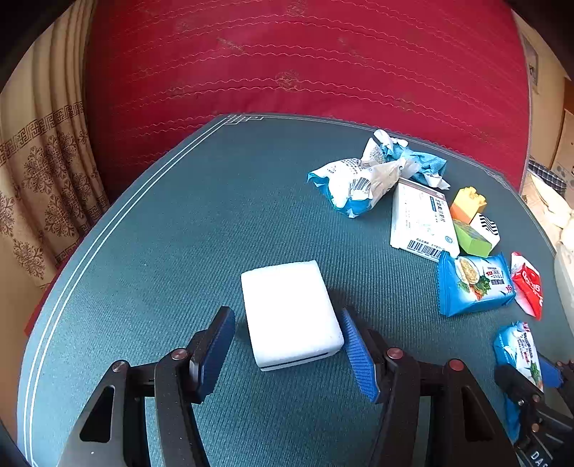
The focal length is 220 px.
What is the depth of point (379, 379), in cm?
6.4
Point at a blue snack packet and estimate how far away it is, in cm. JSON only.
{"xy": [471, 282], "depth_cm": 12.6}
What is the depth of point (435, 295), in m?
0.144
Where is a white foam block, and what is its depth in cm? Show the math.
Pixel: (291, 320)
Endpoints: (247, 322), (332, 305)
Span in the image = sqrt((332 - 247)^2 + (322 - 305)^2) = 87 px
Actual span ≈ 4.3 cm
Depth = focal length * actual span / span in the image = 220 * 4.3 / 87 = 10.9 cm
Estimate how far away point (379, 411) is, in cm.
9.2
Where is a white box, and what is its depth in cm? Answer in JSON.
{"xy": [421, 226], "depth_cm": 16.5}
